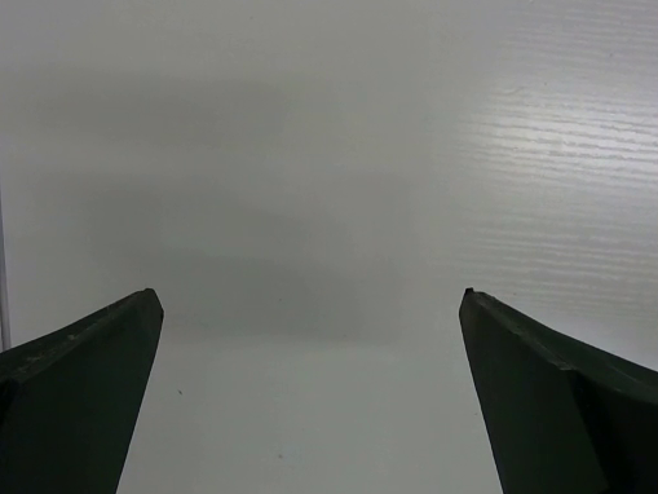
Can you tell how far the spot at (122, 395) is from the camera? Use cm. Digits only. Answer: 12.1
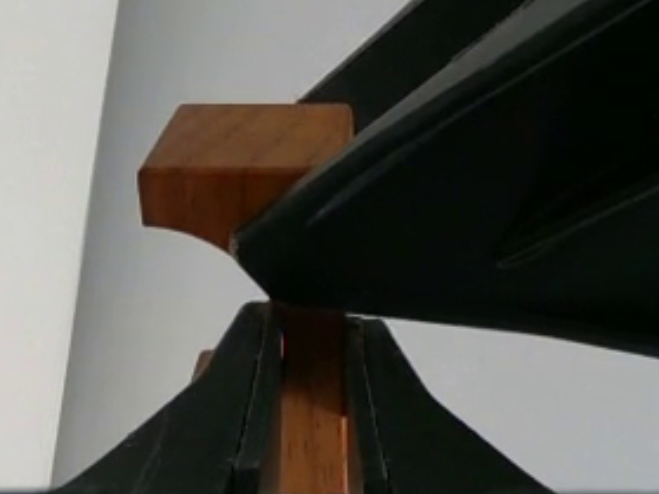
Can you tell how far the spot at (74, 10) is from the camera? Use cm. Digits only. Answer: 59.4
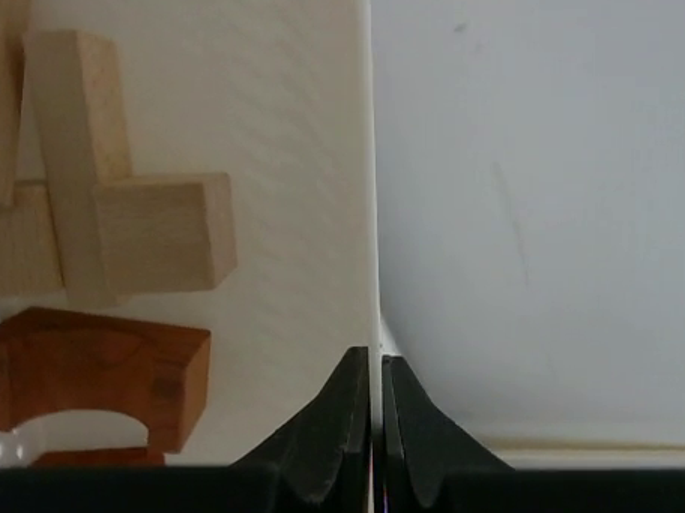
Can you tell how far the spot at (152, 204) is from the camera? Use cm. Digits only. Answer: 19.1
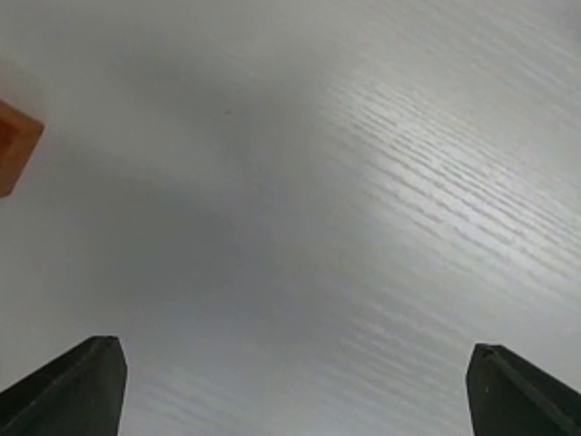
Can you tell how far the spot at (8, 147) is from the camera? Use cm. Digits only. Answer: 24.7
